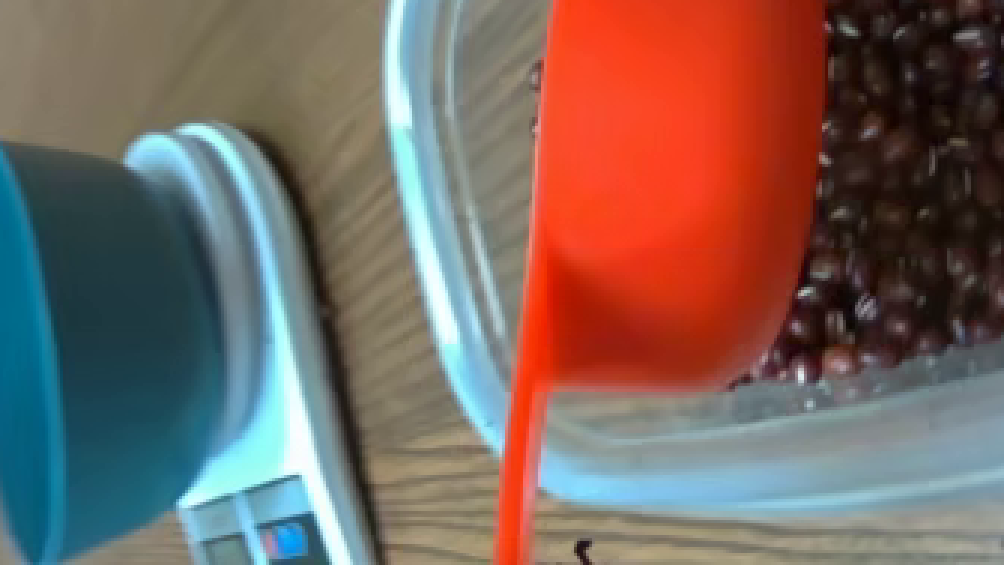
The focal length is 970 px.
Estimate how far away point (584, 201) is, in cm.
9.5
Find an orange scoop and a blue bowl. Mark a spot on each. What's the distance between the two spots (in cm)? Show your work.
Orange scoop: pixel (682, 79), depth ≈ 9.5 cm
Blue bowl: pixel (85, 276), depth ≈ 31.4 cm
Offset in the image plane ≈ 16.2 cm
Depth offset = 31.4 - 9.5 = 21.9 cm
Straight-line distance = √(offset in the image plane² + depth offset²) = √(16.2² + 21.9²) = 27.2 cm
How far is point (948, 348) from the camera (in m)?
0.158
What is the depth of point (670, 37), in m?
0.095
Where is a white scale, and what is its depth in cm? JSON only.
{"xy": [270, 512], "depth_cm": 39.1}
